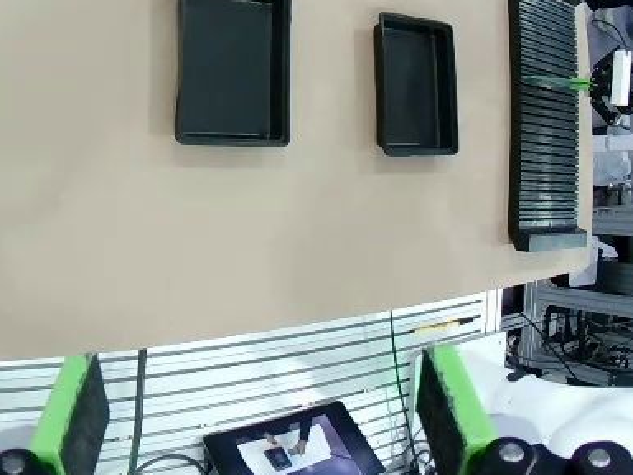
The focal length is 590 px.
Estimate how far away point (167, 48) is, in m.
0.644
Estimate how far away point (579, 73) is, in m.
1.007
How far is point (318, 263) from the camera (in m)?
0.742
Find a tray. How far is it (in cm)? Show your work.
Pixel: (234, 23)
Edge pixels: (181, 59), (290, 60)
Apparent span = √((290 − 181)² + (60 − 59)²) = 109 px
Real span ≈ 12.8 cm
Depth = focal length × real span / apparent span = 590 × 12.8 / 109 = 69.3 cm
